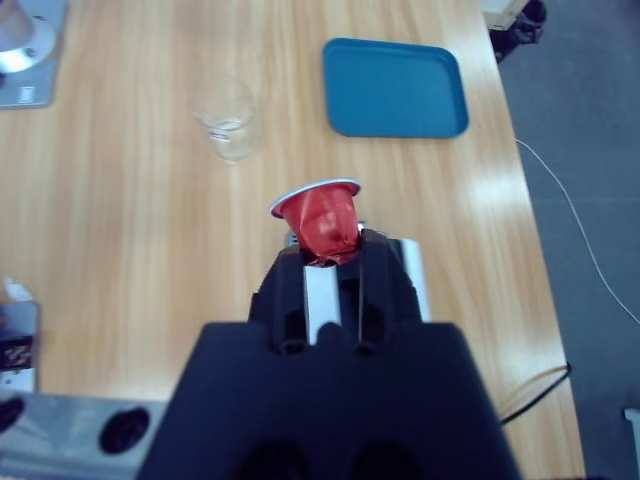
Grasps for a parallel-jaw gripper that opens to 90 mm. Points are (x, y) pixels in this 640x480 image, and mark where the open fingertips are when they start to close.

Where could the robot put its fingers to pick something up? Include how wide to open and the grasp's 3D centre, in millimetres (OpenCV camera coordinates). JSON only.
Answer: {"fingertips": [[203, 146], [260, 130]], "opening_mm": 78, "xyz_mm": [-128, -156, 398]}

